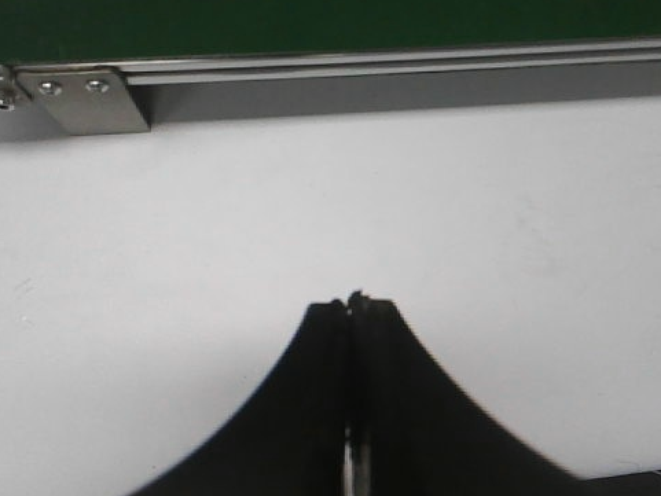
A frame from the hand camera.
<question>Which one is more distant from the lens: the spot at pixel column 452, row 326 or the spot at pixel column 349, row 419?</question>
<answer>The spot at pixel column 452, row 326</answer>
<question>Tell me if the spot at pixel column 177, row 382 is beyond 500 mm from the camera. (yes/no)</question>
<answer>No</answer>
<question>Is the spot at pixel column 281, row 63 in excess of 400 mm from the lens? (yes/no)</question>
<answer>No</answer>
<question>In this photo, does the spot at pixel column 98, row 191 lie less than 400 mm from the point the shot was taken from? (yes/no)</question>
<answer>Yes</answer>
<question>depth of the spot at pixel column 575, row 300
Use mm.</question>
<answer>309 mm</answer>
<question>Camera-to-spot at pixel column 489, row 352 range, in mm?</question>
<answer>303 mm</answer>
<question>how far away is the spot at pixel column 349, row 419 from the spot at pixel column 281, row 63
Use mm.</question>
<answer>169 mm</answer>
